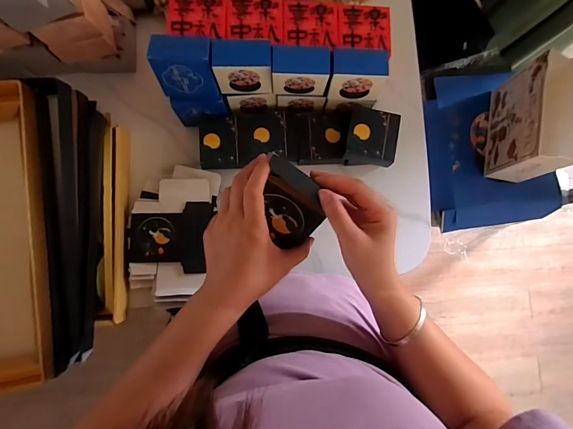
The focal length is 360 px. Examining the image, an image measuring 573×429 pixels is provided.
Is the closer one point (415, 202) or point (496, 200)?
point (415, 202)

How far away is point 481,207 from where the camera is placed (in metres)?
0.937

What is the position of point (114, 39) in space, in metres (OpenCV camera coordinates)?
(-0.295, -0.305, 0.631)

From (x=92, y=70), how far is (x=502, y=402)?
812 millimetres

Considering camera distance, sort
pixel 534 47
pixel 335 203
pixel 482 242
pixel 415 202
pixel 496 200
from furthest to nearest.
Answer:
pixel 482 242 > pixel 534 47 > pixel 496 200 > pixel 415 202 > pixel 335 203

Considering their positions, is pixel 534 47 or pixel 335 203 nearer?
pixel 335 203

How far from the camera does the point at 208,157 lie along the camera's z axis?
630 millimetres

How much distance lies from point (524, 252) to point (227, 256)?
142.1 cm

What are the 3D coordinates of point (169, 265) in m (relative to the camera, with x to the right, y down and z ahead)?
(-0.196, 0.085, 0.634)

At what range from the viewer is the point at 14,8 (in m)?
0.480

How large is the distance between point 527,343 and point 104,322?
1.460 metres

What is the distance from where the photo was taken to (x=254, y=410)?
28.1 centimetres

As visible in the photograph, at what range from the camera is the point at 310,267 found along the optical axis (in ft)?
2.192

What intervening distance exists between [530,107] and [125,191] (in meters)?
0.883

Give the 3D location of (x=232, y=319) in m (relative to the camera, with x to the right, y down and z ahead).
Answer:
(-0.053, 0.104, 0.369)

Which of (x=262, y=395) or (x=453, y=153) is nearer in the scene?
(x=262, y=395)

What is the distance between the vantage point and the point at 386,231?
361 mm

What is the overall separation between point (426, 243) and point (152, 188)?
1.680ft

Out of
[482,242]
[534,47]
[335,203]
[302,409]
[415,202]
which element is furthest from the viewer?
[482,242]

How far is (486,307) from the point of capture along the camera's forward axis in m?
1.362

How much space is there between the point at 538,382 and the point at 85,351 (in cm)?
153.3

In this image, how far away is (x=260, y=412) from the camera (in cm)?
27.9

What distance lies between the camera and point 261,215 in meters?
0.365
